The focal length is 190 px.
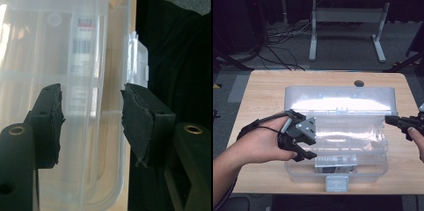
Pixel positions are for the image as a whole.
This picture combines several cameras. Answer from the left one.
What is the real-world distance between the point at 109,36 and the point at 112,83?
0.060 m

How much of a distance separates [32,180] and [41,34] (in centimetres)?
22.5

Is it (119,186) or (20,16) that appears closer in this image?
(119,186)

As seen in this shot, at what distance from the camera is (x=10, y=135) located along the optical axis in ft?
0.223

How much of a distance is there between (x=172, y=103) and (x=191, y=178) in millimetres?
276

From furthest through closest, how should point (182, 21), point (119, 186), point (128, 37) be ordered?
point (182, 21) → point (128, 37) → point (119, 186)

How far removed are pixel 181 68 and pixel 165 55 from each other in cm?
5.2

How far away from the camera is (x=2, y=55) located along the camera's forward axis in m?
0.233

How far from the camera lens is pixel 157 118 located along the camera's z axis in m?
0.084

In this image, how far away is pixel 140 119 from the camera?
3.76 inches

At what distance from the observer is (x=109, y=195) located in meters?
0.189

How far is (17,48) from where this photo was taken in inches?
9.26

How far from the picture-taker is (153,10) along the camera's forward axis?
1.314 feet

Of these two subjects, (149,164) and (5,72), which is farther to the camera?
(5,72)

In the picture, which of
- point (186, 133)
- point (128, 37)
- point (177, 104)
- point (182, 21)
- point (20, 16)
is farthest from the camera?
point (182, 21)

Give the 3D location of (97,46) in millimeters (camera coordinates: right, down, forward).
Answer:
(-10, -68, 223)

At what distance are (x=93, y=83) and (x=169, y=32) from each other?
25.0 centimetres

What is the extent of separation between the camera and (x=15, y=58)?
0.232 metres

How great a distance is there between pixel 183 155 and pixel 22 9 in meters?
0.270

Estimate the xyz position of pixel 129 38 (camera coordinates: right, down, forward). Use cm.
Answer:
(2.6, -7.4, 21.8)

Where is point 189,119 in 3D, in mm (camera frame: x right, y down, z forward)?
(123, 22, 303)

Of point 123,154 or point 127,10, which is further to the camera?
point 127,10

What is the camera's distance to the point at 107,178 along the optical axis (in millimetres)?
199
